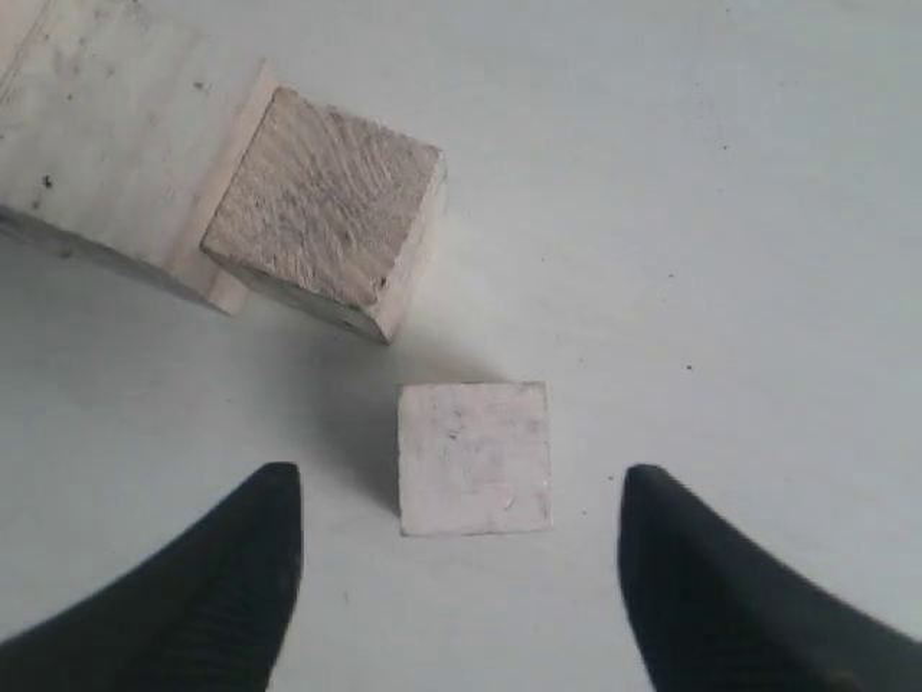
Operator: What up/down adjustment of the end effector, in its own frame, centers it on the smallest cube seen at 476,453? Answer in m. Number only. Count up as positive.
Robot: -0.023
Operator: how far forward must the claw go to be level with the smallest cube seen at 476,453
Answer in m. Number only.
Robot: 0.055
